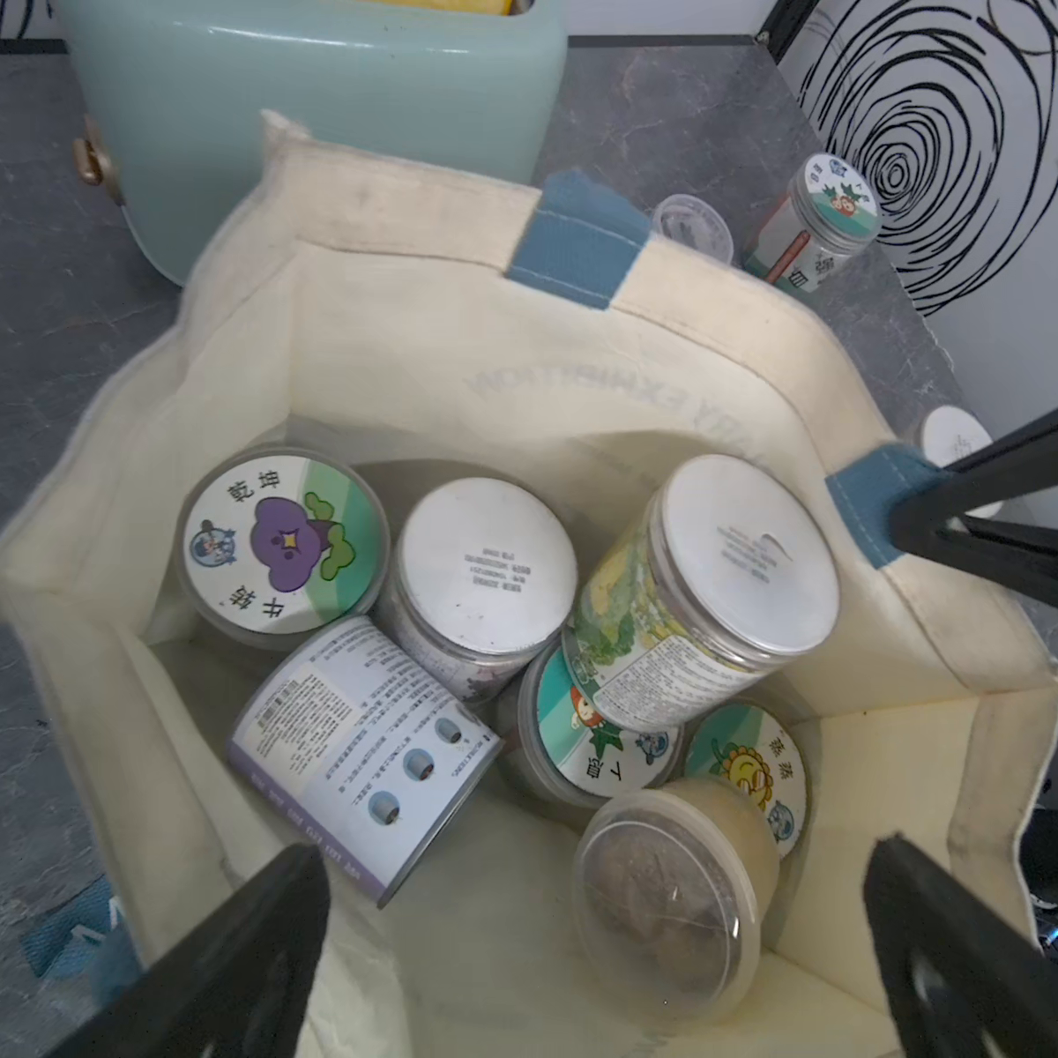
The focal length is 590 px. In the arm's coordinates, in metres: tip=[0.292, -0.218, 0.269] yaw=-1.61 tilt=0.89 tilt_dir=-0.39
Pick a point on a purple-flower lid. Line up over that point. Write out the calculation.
Purple-flower lid: at (284, 547)
Going straight down, the gripper lands at: (451, 815)
Gap right in the picture ≈ -0.067 m
Gap up in the picture ≈ 0.087 m
Picture right, in the arm's axes = (cos(yaw), sin(yaw)) = (cos(-1.61), sin(-1.61)) = (-0.039, -0.999)
Picture up, in the arm's axes = (-sin(yaw), cos(yaw)) = (0.999, -0.039)
Move = gap right × picture right + gap up × picture up = -0.067 × (-0.039, -0.999) + 0.087 × (0.999, -0.039) = (0.090, 0.064) m
Goal = tip + move = (0.292, -0.218) + (0.090, 0.064) = (0.382, -0.154) m
Length of the move = √(0.090² + 0.064²) = 0.110 m
Lined up before the move (within 0.02 m)? 0.110 ≥ 0.02, so no
